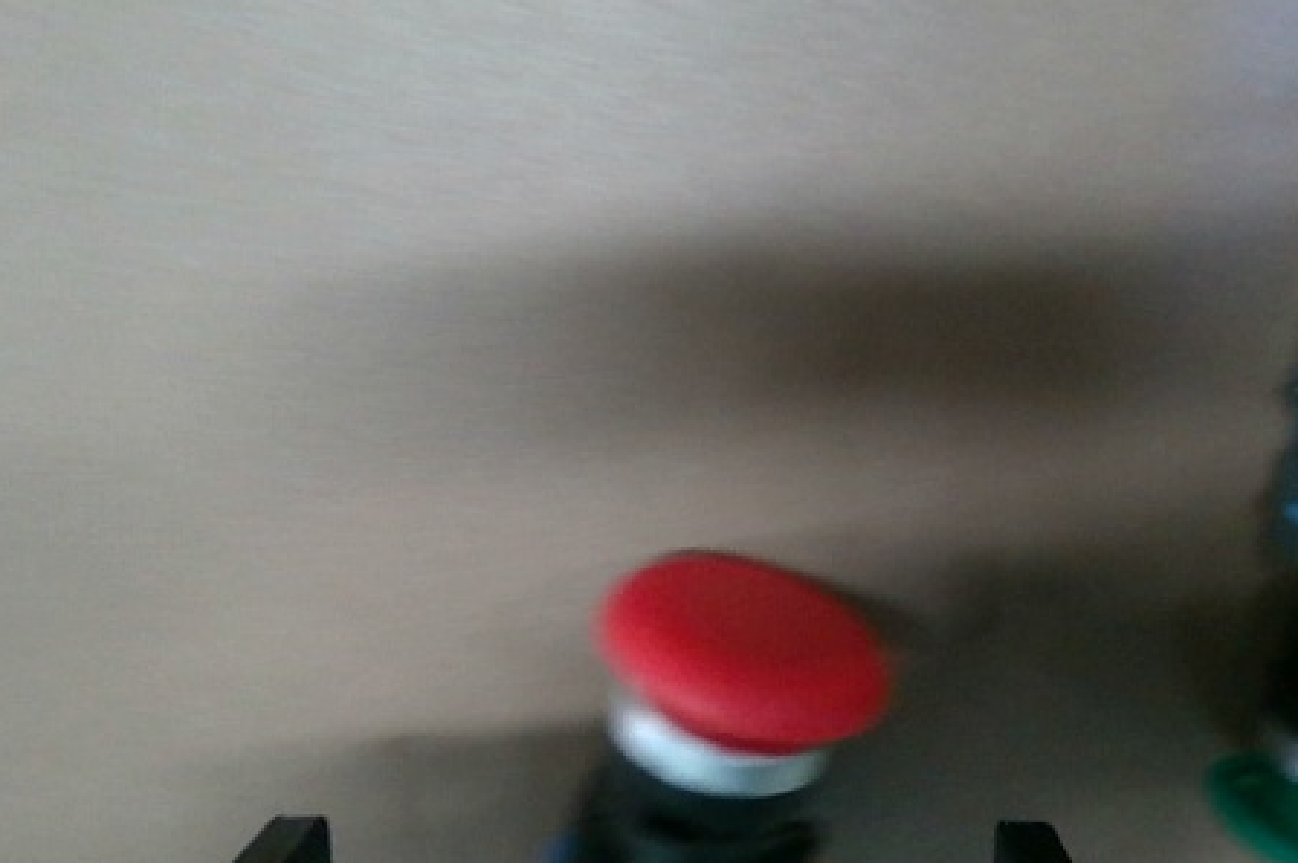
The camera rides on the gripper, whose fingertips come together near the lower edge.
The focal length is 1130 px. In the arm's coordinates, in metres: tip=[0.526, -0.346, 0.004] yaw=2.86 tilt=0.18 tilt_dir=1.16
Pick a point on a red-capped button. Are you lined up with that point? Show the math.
Red-capped button: pixel (737, 647)
Going straight down, the gripper lands at: (665, 845)
Gap right in the image ≈ 0.012 m
Gap up in the image ≈ 0.035 m
Image right, in the arm's axes = (cos(yaw), sin(yaw)) = (cos(2.86), sin(2.86)) = (-0.961, 0.278)
Image up, in the arm's axes = (-sin(yaw), cos(yaw)) = (-0.278, -0.961)
Move = gap right * image right + gap up * image up = 0.012 * (-0.961, 0.278) + 0.035 * (-0.278, -0.961) = (-0.021, -0.030) m
Target = tip + move = (0.526, -0.346) + (-0.021, -0.030) = (0.505, -0.376) m
Distance to move = sqrt((-0.021)^2 + (-0.030)^2) = 0.037 m
Lined up (within 0.02 m)? 0.037 >= 0.02, so no
